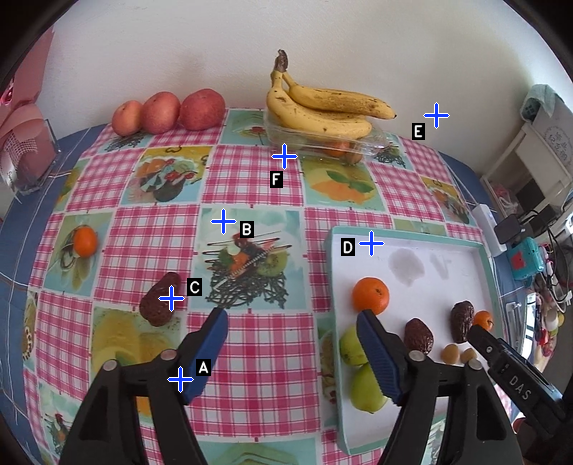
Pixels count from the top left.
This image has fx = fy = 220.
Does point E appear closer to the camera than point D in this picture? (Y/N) N
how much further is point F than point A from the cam It's 9 in farther away.
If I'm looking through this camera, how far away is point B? Maybe 9 in.
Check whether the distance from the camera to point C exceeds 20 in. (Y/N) N
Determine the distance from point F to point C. That's roughly 10 in.
